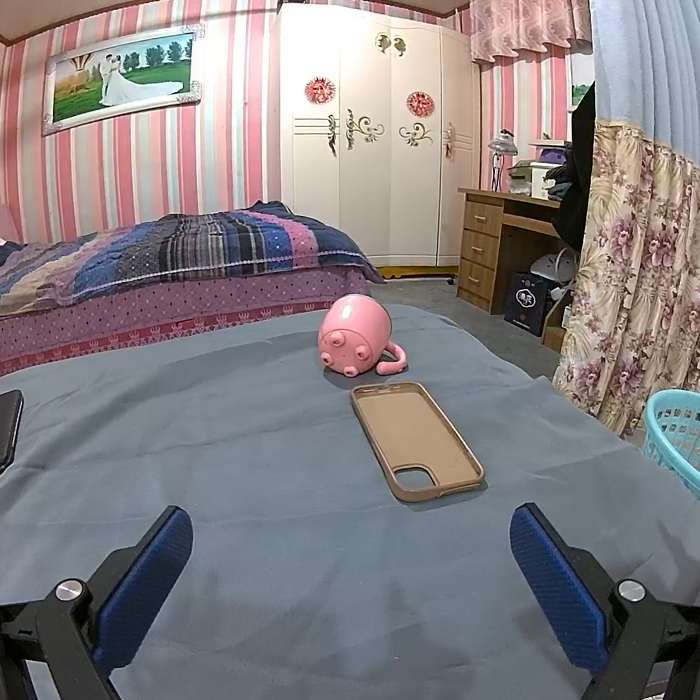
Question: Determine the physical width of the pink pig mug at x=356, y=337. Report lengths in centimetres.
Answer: approximately 8.4 cm

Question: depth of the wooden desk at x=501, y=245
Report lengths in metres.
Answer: approximately 1.997 m

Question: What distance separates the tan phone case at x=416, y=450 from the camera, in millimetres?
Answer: approximately 317 mm

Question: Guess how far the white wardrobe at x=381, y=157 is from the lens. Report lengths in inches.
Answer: approximately 93.0 in

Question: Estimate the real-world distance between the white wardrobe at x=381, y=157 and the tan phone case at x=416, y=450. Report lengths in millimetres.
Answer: approximately 2699 mm

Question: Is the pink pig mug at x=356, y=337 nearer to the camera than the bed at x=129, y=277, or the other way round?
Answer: the pink pig mug

